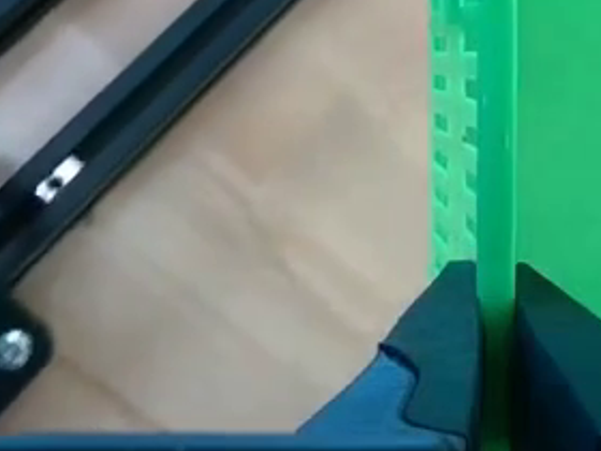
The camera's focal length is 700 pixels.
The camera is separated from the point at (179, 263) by 246 mm.
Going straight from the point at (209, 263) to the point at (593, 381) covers 191 mm.
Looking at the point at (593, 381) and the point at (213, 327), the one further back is the point at (213, 327).
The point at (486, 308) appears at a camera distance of 87 mm.
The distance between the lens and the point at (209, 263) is 246 mm.
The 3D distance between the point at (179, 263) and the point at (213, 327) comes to 24 mm.
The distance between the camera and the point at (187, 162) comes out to 247 mm.
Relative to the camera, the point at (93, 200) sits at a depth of 238 mm.
